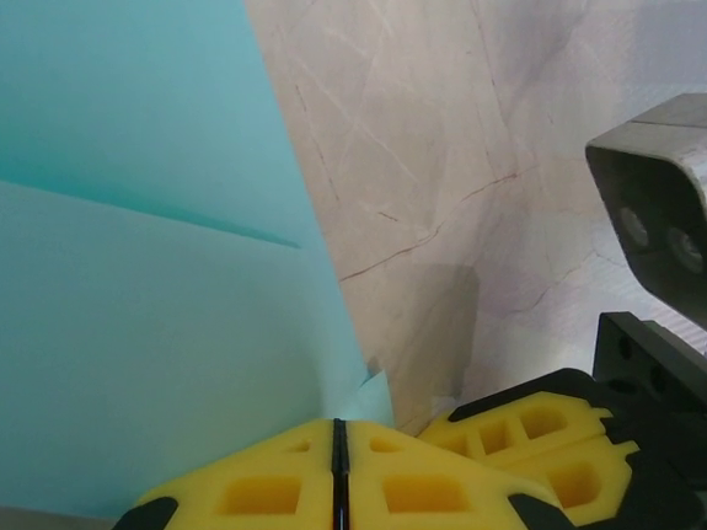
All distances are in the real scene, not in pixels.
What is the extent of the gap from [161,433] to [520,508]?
0.052 m

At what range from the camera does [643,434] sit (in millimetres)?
104

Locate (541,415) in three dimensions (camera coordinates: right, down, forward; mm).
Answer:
(47, 37, 122)

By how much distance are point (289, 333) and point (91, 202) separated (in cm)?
4.1

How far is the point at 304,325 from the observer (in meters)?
0.091

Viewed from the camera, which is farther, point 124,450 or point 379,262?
point 379,262

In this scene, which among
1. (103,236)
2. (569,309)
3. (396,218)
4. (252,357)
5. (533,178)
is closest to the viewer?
(103,236)

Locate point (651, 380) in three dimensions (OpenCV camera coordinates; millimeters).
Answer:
(76, 30, 126)

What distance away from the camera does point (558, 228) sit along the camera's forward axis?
0.167m

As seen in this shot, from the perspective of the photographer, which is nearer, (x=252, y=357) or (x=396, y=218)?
(x=252, y=357)

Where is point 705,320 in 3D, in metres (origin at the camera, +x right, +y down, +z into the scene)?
(0.074, 0.012, 0.103)

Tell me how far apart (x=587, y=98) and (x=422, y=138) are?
8.6cm

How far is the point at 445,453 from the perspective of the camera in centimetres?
7.5

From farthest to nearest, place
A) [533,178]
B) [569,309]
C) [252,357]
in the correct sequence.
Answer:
1. [569,309]
2. [533,178]
3. [252,357]

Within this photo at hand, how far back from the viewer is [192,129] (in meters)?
0.067

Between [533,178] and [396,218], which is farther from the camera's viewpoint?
[533,178]

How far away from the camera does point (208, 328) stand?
0.075 metres

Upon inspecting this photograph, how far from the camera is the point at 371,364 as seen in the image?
0.360 feet

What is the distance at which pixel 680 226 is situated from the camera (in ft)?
0.303

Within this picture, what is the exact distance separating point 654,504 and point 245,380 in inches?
3.05

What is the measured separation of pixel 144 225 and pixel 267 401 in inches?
1.57

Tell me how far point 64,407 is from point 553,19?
143mm

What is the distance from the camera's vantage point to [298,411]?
94mm
